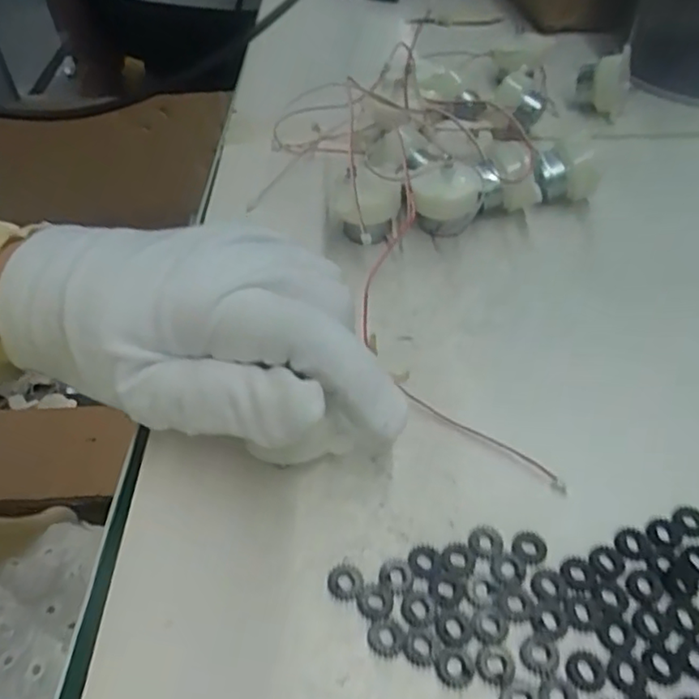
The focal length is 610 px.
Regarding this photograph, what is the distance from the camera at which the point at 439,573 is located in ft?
0.612

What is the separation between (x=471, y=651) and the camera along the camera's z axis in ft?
0.565

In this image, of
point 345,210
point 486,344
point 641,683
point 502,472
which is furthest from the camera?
point 345,210

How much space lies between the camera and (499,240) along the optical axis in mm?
297

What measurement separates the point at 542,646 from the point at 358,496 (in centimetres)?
6.9

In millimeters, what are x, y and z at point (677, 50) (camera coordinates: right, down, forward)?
(199, -181, 371)

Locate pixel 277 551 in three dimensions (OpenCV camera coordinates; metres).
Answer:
(-0.022, 0.063, 0.191)

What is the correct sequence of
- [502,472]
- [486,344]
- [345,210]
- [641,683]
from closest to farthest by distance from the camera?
[641,683]
[502,472]
[486,344]
[345,210]

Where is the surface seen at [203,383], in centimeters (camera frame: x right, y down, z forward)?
(-4.5, 1.1, 18.9)

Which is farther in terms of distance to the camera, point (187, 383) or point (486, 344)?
point (486, 344)

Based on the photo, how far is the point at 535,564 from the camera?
0.616 ft

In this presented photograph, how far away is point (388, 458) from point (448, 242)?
128 mm

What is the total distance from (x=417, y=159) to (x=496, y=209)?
0.155ft

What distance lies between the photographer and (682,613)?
0.584ft

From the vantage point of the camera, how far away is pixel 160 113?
2.220ft

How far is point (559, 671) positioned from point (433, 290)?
0.156 meters

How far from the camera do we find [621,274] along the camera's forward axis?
0.931ft

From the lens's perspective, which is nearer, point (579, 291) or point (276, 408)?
point (276, 408)

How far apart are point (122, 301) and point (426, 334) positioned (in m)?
0.120

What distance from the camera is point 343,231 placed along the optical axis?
0.299 meters

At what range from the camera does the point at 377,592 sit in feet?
0.596

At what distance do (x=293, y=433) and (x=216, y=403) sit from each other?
26mm

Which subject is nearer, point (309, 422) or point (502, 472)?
point (309, 422)
